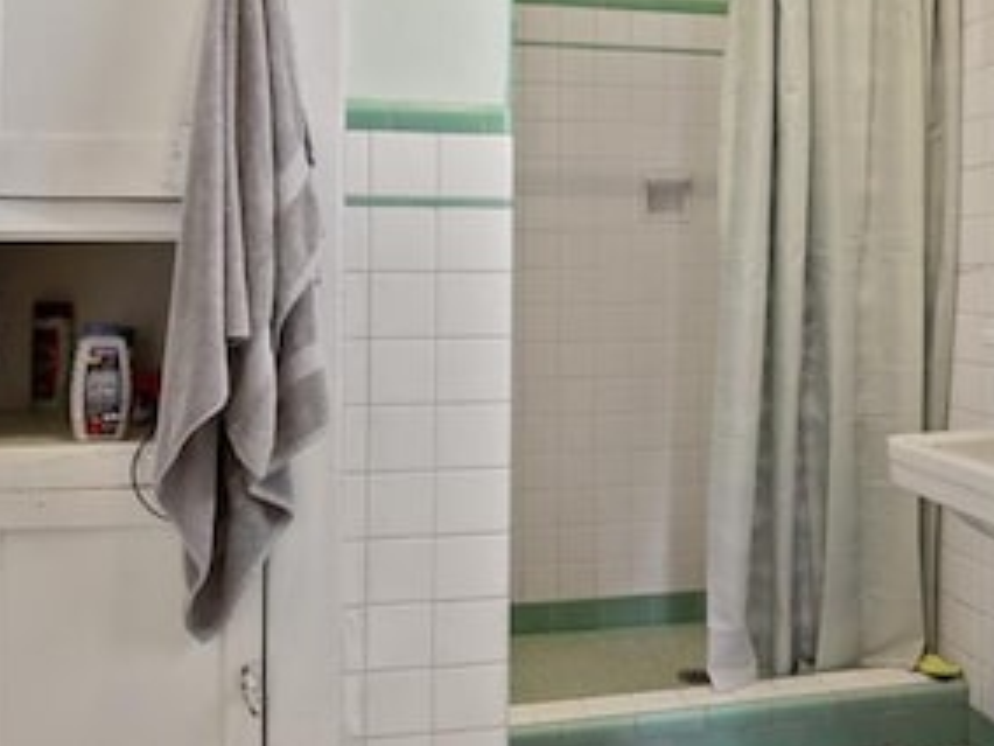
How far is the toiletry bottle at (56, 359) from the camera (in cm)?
185.2
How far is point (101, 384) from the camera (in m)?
1.63
